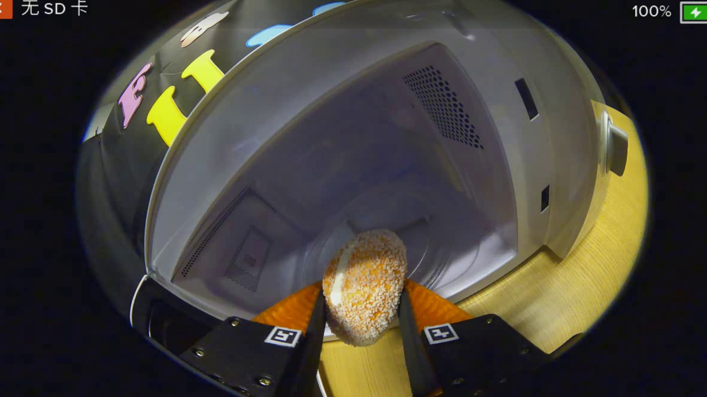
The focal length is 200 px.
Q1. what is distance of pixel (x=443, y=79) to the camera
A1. About 0.068 meters

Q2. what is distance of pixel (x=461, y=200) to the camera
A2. About 0.203 meters

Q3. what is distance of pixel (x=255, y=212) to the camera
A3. About 0.314 meters

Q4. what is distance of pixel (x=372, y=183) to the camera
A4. About 0.335 meters

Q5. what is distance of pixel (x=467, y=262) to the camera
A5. About 0.144 meters

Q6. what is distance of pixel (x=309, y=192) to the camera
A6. About 0.340 meters

